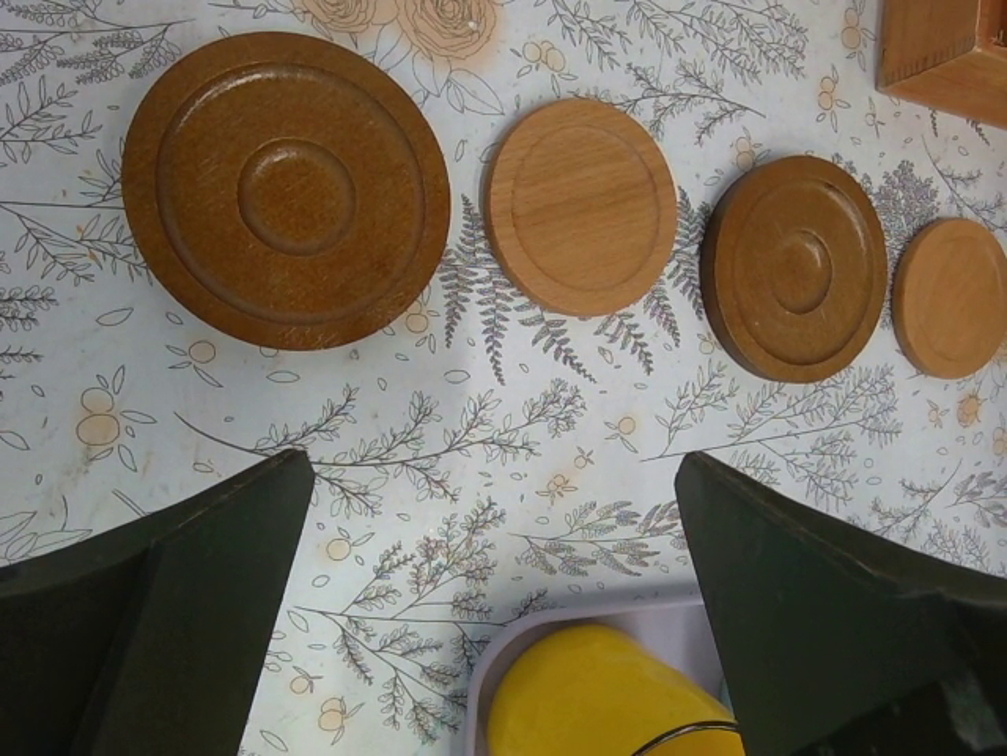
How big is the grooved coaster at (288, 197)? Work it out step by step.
True span: about 10.7 cm
Edge pixels: (123, 191), (447, 191)
Span in pixels = 447 - 123 = 324 px
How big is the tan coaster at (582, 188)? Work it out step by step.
True span: about 8.9 cm
Edge pixels: (582, 100), (582, 315)
Span in pixels = 315 - 100 = 215 px
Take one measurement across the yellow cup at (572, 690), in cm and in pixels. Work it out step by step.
True span: about 8.2 cm
Edge pixels: (497, 690), (702, 690)
Span in pixels = 702 - 497 = 205 px
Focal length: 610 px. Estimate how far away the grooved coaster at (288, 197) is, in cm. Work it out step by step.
Depth = focal length * true span / span in pixels = 610 * 10.7 / 324 = 20.1 cm
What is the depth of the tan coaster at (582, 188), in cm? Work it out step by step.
Depth = focal length * true span / span in pixels = 610 * 8.9 / 215 = 25.3 cm
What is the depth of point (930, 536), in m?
0.35
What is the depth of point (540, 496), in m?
0.27
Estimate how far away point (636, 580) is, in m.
0.29
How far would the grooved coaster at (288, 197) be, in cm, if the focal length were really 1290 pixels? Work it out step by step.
Depth = focal length * true span / span in pixels = 1290 * 10.7 / 324 = 42.6 cm
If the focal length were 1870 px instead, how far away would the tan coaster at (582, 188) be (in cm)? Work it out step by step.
Depth = focal length * true span / span in pixels = 1870 * 8.9 / 215 = 77.4 cm
